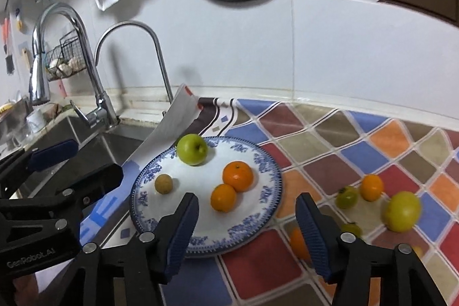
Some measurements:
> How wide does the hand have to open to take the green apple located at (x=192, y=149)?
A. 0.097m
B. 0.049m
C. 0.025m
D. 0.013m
B
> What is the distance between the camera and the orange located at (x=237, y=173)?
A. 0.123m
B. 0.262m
B
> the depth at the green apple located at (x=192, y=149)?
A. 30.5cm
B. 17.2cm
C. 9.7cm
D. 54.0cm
A
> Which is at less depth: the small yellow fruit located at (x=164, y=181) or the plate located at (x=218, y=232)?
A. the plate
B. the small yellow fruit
A
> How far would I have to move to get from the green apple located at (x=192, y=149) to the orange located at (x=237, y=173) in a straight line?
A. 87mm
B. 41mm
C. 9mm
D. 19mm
A
